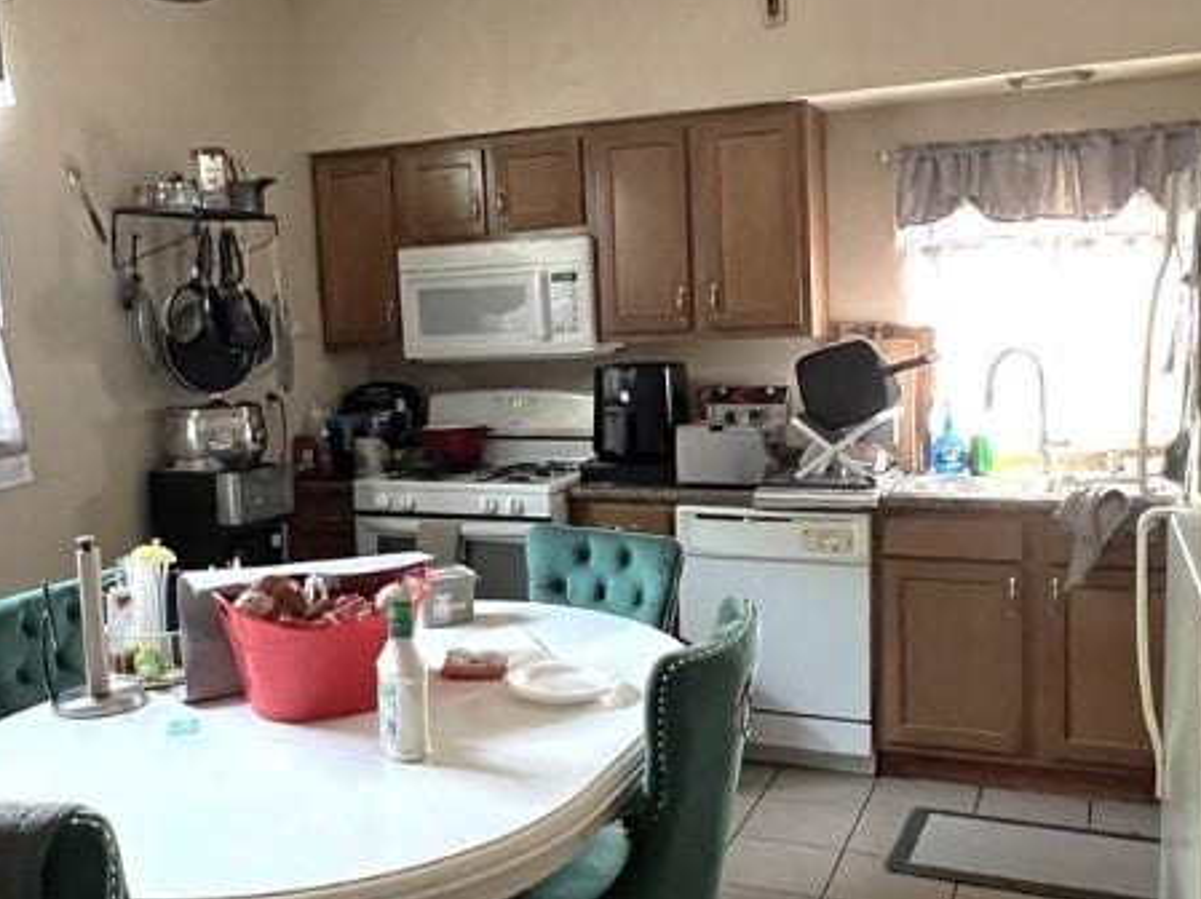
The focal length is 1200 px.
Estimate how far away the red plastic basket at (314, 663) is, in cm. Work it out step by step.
Edges: (225, 632), (384, 632)
True size ≈ 27.2 cm
Apparent size = 384 − 225 = 159 px
Depth = focal length × true size ÷ apparent size = 1200 × 27.2 ÷ 159 = 205.3 cm
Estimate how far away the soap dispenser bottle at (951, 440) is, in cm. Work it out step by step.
Edges: (947, 402), (947, 478)
True size ≈ 24.9 cm
Apparent size = 478 − 402 = 76 px
Depth = focal length × true size ÷ apparent size = 1200 × 24.9 ÷ 76 = 393.2 cm
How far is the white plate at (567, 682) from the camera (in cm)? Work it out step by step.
Edges: (506, 682), (614, 683)
True size ≈ 19.3 cm
Apparent size = √((614 − 506)² + (683 − 682)²) = 108 px
Depth = focal length × true size ÷ apparent size = 1200 × 19.3 ÷ 108 = 214.4 cm
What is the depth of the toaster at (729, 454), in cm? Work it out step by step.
Edges: (675, 454), (771, 454)
True size ≈ 30.8 cm
Apparent size = 771 − 675 = 96 px
Depth = focal length × true size ÷ apparent size = 1200 × 30.8 ÷ 96 = 385.0 cm
